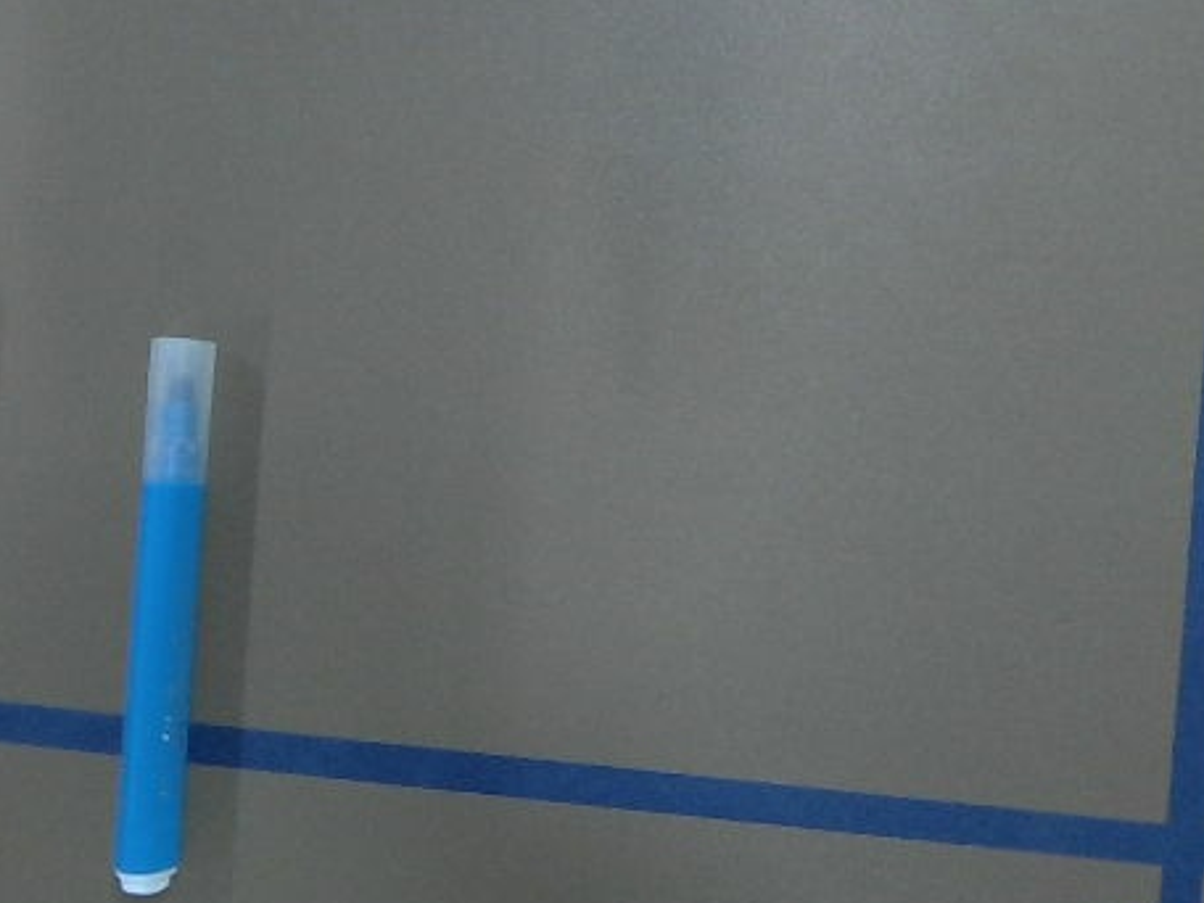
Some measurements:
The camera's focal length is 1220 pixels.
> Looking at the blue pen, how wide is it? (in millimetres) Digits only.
15
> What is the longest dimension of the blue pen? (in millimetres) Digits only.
133
